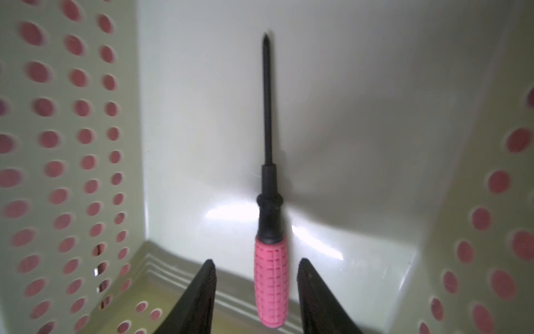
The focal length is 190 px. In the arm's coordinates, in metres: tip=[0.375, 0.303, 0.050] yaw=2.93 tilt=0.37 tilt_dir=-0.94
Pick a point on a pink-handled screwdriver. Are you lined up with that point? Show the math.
Pink-handled screwdriver: pixel (270, 274)
Spot straight below the gripper: (269, 248)
Offset right in the image ≈ 0.001 m
Offset up in the image ≈ -0.015 m
Image right, in the arm's axes = (cos(yaw), sin(yaw)) = (cos(2.93), sin(2.93)) = (-0.978, 0.210)
Image up, in the arm's axes = (-sin(yaw), cos(yaw)) = (-0.210, -0.978)
Move = offset right × image right + offset up × image up = 0.001 × (-0.978, 0.210) + (-0.015) × (-0.210, -0.978) = (0.002, 0.015) m
Target = tip + move = (0.375, 0.303) + (0.002, 0.015) = (0.377, 0.318) m
Length of the move = √(0.002² + 0.015²) = 0.015 m
Lined up (within 0.02 m)? 0.015 < 0.02, so yes
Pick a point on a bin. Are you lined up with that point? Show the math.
Bin: pixel (202, 115)
Spot straight below the gripper: (269, 248)
Offset right in the image ≈ -0.047 m
Offset up in the image ≈ 0.073 m
Image right, in the arm's axes = (cos(yaw), sin(yaw)) = (cos(2.93), sin(2.93)) = (-0.978, 0.210)
Image up, in the arm's axes = (-sin(yaw), cos(yaw)) = (-0.210, -0.978)
Move = offset right × image right + offset up × image up = -0.047 × (-0.978, 0.210) + 0.073 × (-0.210, -0.978) = (0.031, -0.081) m
Target = tip + move = (0.375, 0.303) + (0.031, -0.081) = (0.406, 0.222) m
Length of the move = √(0.031² + (-0.081)²) = 0.087 m
Lined up (within 0.02 m)? 0.087 ≥ 0.02, so no
